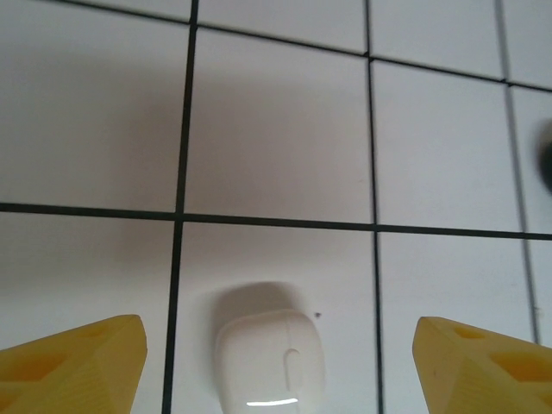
<question>Work out how far the point at x=509, y=191 is from the camera's viewpoint.</question>
<answer>20.6 cm</answer>
<question>What is the Euclidean distance between the white case near x=270, y=358 and the point at x=388, y=279?</question>
<answer>7.6 cm</answer>
<question>I'd like the distance from the camera to the point at x=414, y=51.</question>
<answer>20.7 cm</answer>
